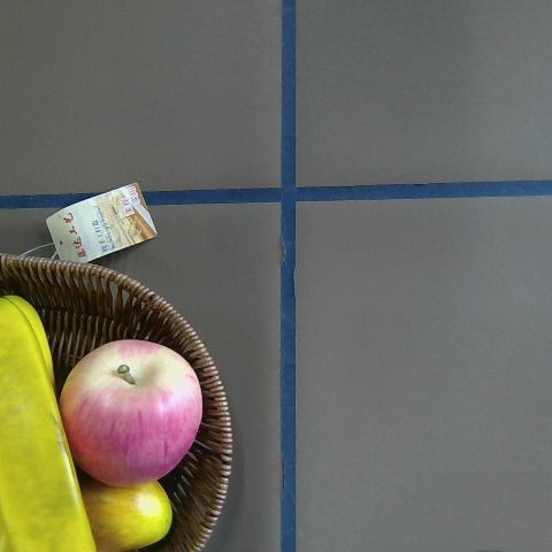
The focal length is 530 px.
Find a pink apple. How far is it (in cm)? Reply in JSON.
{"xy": [132, 397], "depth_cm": 29.2}
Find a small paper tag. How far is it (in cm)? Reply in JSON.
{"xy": [112, 221], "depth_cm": 37.7}
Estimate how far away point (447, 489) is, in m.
0.349
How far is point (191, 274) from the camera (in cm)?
37.6
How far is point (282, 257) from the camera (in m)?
0.368
